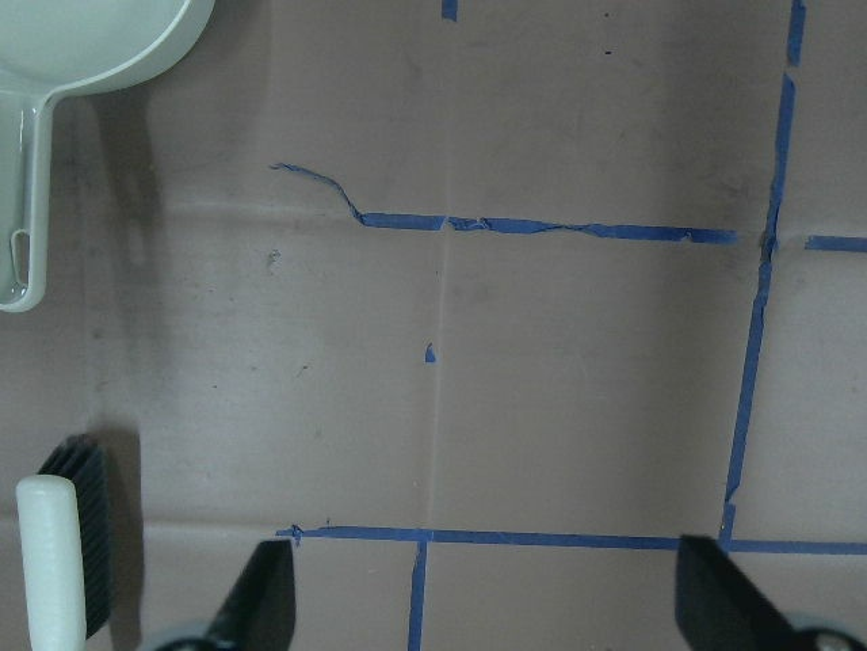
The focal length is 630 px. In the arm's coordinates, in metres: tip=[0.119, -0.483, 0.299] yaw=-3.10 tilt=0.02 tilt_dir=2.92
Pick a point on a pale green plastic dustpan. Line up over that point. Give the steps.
Pale green plastic dustpan: at (64, 48)
Where the gripper would land: (444, 356)
Offset right in the image ≈ -0.250 m
Offset up in the image ≈ 0.217 m
Image right, in the arm's axes = (cos(yaw), sin(yaw)) = (cos(-3.10), sin(-3.10)) = (-0.999, -0.042)
Image up, in the arm's axes = (-sin(yaw), cos(yaw)) = (0.042, -0.999)
Move = offset right × image right + offset up × image up = -0.250 × (-0.999, -0.042) + 0.217 × (0.042, -0.999) = (0.259, -0.206) m
Target = tip + move = (0.119, -0.483) + (0.259, -0.206) = (0.378, -0.689) m
Distance to move = √(0.259² + (-0.206)²) = 0.331 m
Lined up before moving (within 0.02 m)? 0.331 ≥ 0.02, so no
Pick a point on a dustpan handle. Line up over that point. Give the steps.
Dustpan handle: at (25, 115)
Where the gripper would land: (444, 356)
Offset right in the image ≈ -0.243 m
Offset up in the image ≈ 0.160 m
Image right, in the arm's axes = (cos(yaw), sin(yaw)) = (cos(-3.10), sin(-3.10)) = (-0.999, -0.042)
Image up, in the arm's axes = (-sin(yaw), cos(yaw)) = (0.042, -0.999)
Move = offset right × image right + offset up × image up = -0.243 × (-0.999, -0.042) + 0.160 × (0.042, -0.999) = (0.249, -0.150) m
Target = tip + move = (0.119, -0.483) + (0.249, -0.150) = (0.368, -0.633) m
Distance to move = √(0.249² + (-0.150)²) = 0.291 m
Lined up before moving (within 0.02 m)? 0.291 ≥ 0.02, so no
